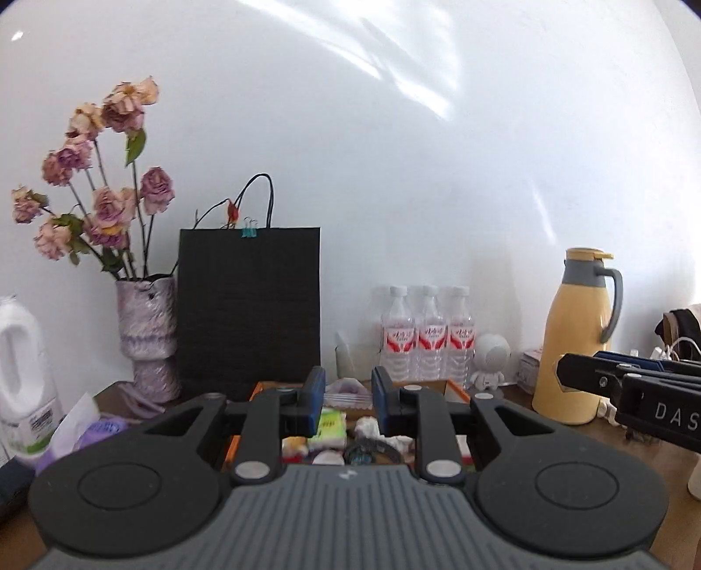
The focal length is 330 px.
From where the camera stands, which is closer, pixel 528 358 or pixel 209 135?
pixel 209 135

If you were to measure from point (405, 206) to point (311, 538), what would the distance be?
2.028 feet

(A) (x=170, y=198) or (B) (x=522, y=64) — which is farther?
(B) (x=522, y=64)

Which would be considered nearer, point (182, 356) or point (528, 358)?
point (182, 356)

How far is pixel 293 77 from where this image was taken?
56.2 centimetres

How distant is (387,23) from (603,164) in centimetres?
65.2

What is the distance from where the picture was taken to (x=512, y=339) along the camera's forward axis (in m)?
0.663

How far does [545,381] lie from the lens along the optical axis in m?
0.507

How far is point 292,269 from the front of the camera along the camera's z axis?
1.664 feet

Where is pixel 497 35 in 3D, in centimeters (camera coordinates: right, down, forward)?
(37.1, -64.8, 56.5)

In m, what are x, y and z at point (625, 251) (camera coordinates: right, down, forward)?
(0.763, -0.119, 0.659)

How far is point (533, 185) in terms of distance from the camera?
622 mm

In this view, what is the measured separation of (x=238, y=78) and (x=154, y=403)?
0.658 m

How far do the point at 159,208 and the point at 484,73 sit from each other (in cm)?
72.7

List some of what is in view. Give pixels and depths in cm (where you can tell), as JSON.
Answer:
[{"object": "small pale purple-and-white packet", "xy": [346, 390]}, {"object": "green-and-yellow packet", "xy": [331, 423], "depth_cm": 41.0}, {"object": "black paper bag", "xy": [250, 307], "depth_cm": 51.3}]

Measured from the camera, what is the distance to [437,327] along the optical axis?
1.952 ft

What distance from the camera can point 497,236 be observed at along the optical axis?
631 millimetres

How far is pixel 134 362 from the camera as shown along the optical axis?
0.520 m
